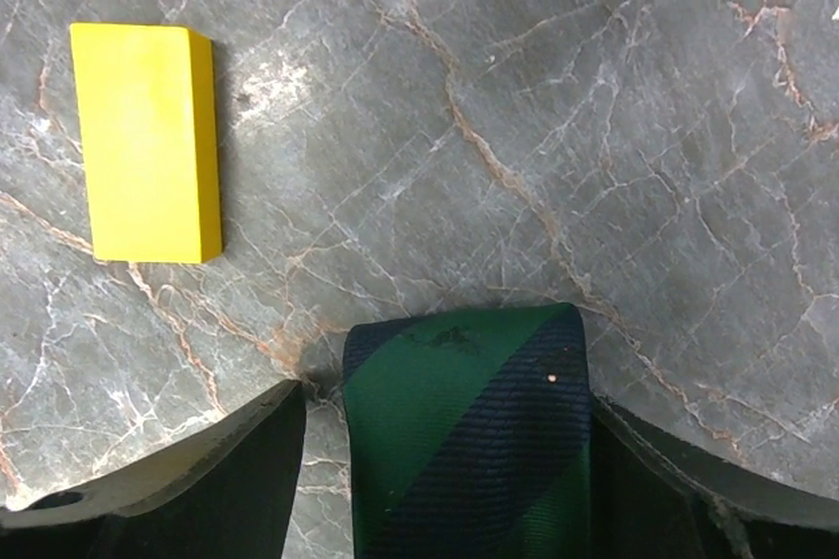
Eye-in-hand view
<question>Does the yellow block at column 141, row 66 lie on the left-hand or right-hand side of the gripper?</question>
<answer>left</answer>
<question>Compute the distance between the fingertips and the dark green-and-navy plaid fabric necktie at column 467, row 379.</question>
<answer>3.6 centimeters</answer>
